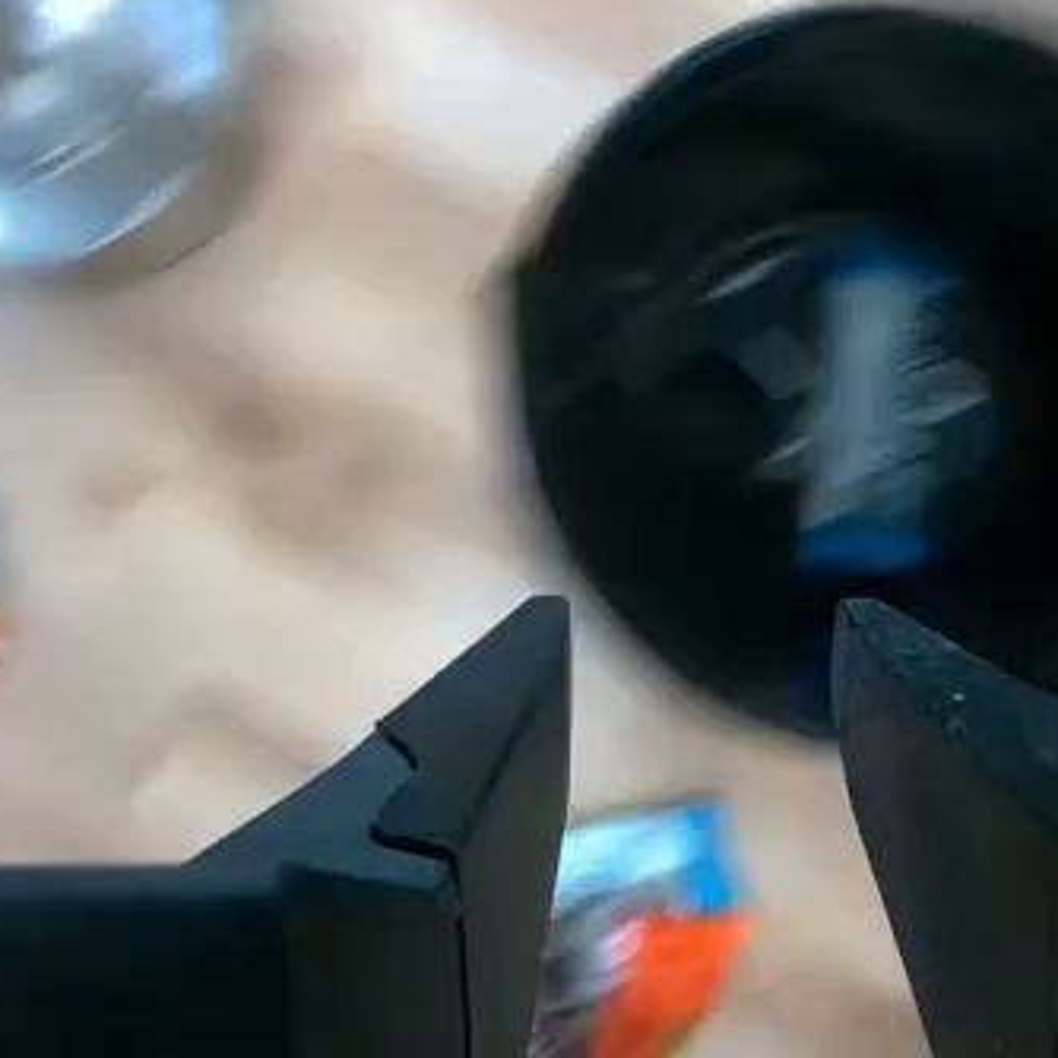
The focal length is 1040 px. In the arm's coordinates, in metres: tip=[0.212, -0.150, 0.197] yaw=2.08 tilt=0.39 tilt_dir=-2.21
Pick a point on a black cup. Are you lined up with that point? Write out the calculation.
Black cup: pixel (894, 362)
Going straight down, the gripper lands at: (783, 543)
Gap right in the picture ≈ 0.031 m
Gap up in the picture ≈ 0.052 m
Picture right, in the arm's axes = (cos(yaw), sin(yaw)) = (cos(2.08), sin(2.08)) = (-0.487, 0.873)
Picture up, in the arm's axes = (-sin(yaw), cos(yaw)) = (-0.873, -0.487)
Move = gap right · picture right + gap up · picture up = 0.031 · (-0.487, 0.873) + 0.052 · (-0.873, -0.487) = (-0.060, 0.002) m
Target = tip + move = (0.212, -0.150) + (-0.060, 0.002) = (0.152, -0.148) m
Distance to move = √((-0.060)² + 0.002²) = 0.060 m
Lined up (within 0.02 m)? 0.060 ≥ 0.02, so no
